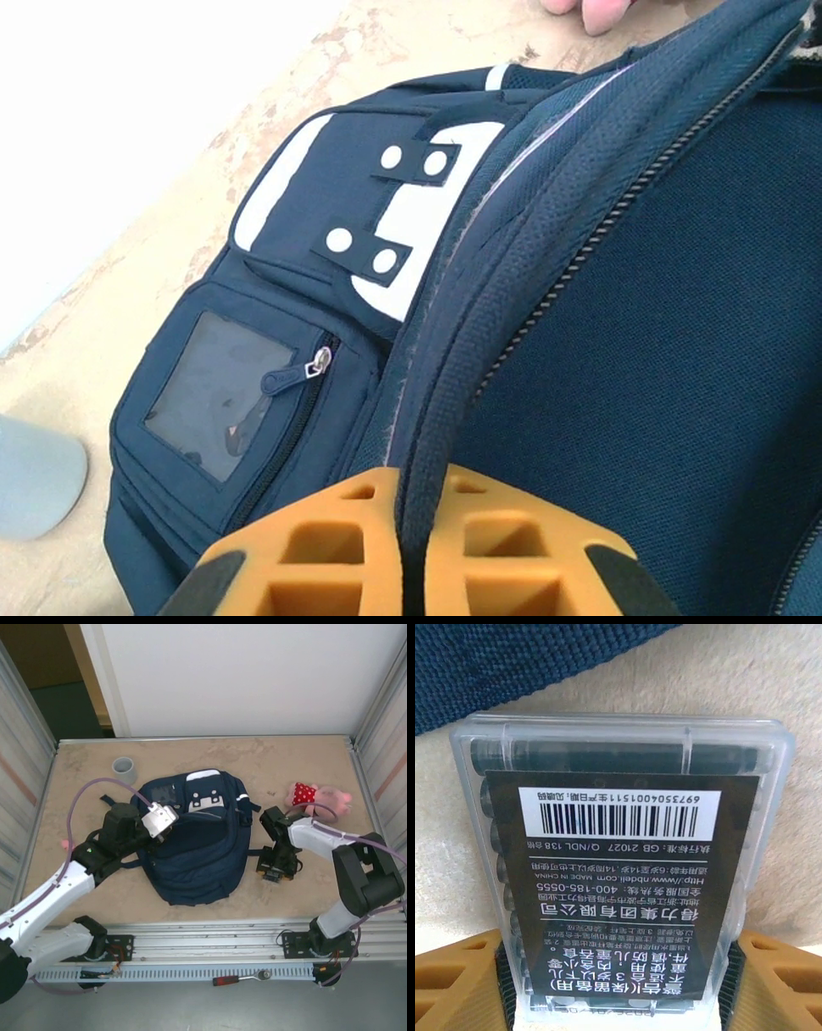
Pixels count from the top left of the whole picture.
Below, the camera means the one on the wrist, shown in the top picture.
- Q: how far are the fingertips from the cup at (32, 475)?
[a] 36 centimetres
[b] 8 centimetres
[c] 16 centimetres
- a
